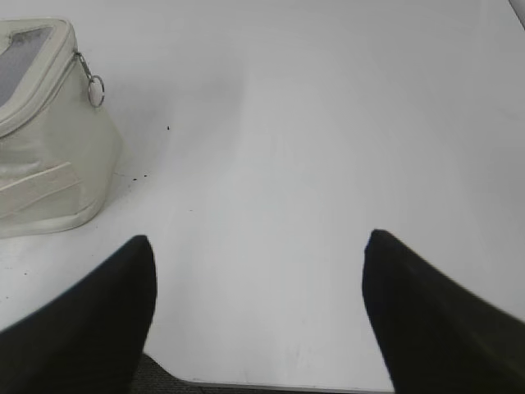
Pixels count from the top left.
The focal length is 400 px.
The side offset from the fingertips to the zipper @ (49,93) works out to 6 in to the left.
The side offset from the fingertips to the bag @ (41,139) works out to 6 in to the left.
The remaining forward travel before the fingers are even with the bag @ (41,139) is 8 in.
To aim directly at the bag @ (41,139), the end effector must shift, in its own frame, down.
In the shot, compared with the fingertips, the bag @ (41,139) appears higher.
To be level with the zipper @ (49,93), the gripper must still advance 9 in.
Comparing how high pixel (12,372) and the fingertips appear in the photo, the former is lower.
